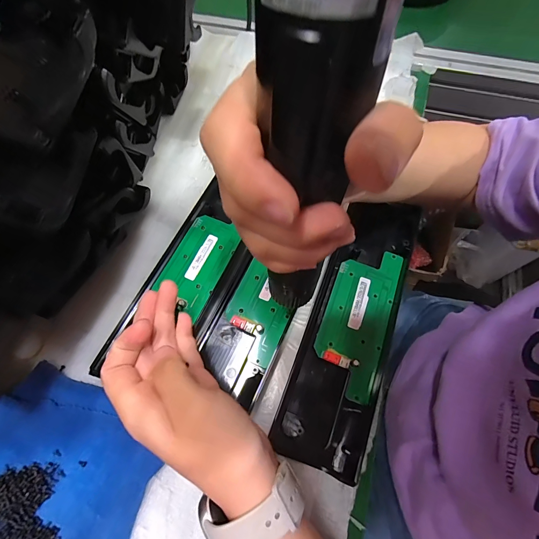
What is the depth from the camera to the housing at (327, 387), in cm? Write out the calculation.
Opposite edges: (377, 204), (310, 467)
Actual size across the view ≈ 23.6 cm
Apparent size = √((377 - 310)² + (467 - 204)²) = 271 px
Focal length ≈ 310 px
Depth = focal length · actual size / apparent size = 310 · 23.6 / 271 = 27.0 cm
